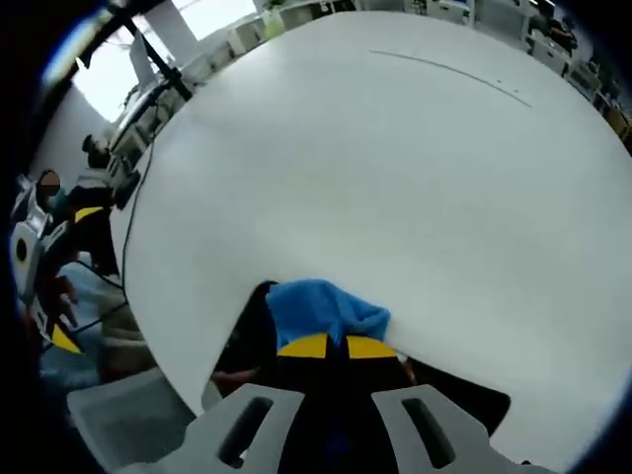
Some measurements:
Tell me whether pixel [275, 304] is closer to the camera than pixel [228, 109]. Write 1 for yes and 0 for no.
1
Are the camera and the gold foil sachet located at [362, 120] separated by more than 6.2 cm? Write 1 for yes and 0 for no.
No gold foil sachet in this image
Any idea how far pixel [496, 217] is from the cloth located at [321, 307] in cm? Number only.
16.0
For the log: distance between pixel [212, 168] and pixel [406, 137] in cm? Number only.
23.0
